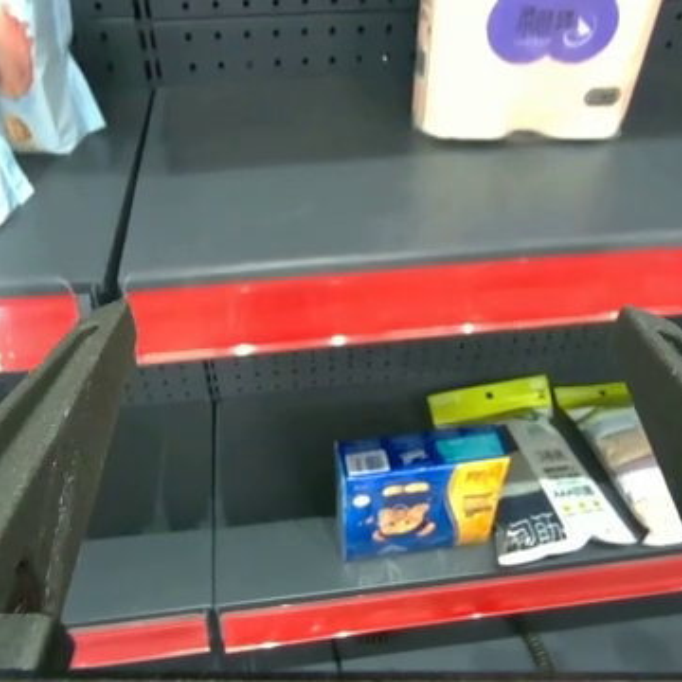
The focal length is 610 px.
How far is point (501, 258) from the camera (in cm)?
34.7
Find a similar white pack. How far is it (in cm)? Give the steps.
Location: (527, 63)
Edges: (417, 70), (639, 70)
Span in the image = 639 − 417 = 222 px
Actual span ≈ 15.6 cm
Distance = focal length × actual span / span in the image = 610 × 15.6 / 222 = 42.9 cm
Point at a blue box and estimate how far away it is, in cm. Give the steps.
Location: (421, 480)
Edges: (337, 501), (502, 481)
Span in the image = √((502 − 337)² + (501 − 481)²) = 166 px
Actual span ≈ 16.4 cm
Distance = focal length × actual span / span in the image = 610 × 16.4 / 166 = 60.3 cm
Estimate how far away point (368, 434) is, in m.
0.781
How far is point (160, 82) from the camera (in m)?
0.546
